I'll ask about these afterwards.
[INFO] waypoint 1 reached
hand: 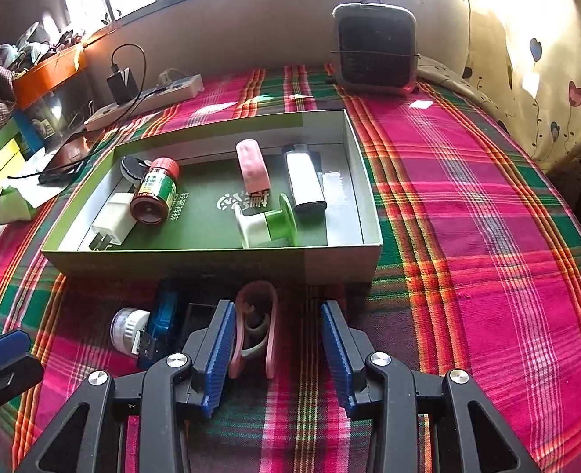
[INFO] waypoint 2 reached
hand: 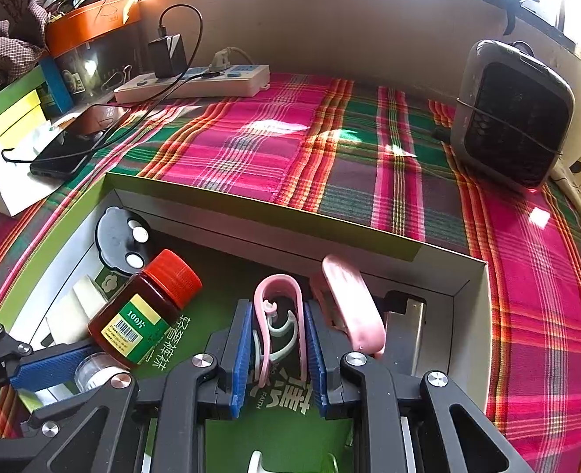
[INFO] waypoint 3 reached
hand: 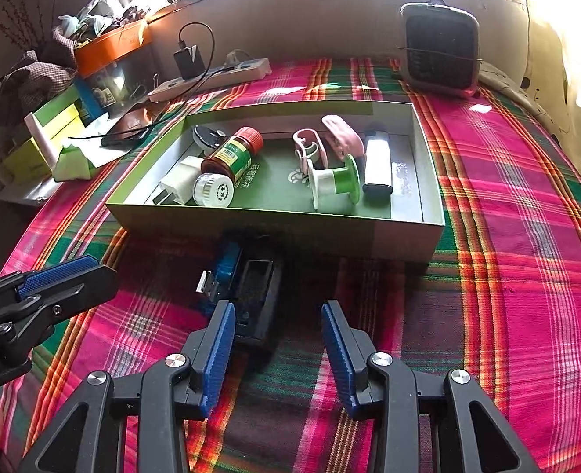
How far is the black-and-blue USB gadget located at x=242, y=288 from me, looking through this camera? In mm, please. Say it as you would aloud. One hundred thirty-eight millimetres
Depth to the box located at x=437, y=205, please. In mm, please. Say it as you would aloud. One hundred thirty-four millimetres
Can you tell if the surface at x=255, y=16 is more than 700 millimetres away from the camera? No
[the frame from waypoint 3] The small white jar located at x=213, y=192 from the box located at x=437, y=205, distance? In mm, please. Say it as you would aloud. One hundred forty-seven millimetres
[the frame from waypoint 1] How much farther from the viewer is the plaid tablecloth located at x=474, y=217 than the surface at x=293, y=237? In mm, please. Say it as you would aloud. Twenty-three millimetres
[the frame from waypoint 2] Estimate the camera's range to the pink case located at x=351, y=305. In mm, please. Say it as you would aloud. One hundred nine millimetres
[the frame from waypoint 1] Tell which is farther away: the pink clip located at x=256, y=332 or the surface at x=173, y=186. The surface at x=173, y=186
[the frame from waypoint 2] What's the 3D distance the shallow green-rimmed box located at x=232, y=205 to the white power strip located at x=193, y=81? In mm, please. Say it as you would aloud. Two hundred seventy-three millimetres
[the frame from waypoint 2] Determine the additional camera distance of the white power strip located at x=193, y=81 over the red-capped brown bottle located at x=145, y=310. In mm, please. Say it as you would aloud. Two hundred four millimetres
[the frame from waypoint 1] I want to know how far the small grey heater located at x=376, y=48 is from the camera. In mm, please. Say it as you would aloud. Two hundred seventy-five millimetres
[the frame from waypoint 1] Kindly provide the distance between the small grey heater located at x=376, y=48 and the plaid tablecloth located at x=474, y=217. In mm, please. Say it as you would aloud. Two hundred fifty-two millimetres
